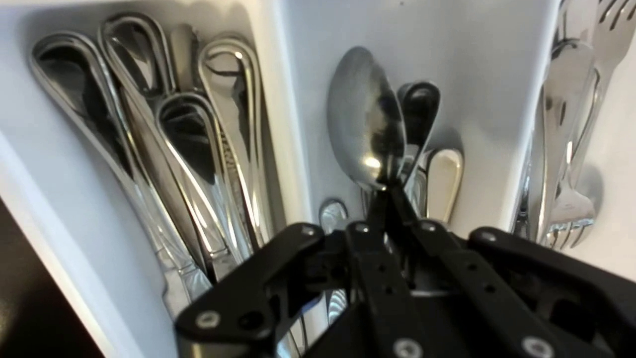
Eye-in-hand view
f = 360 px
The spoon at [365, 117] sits 15cm from the camera.
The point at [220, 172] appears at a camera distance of 15cm.
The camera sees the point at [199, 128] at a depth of 15cm.
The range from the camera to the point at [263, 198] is 16cm.
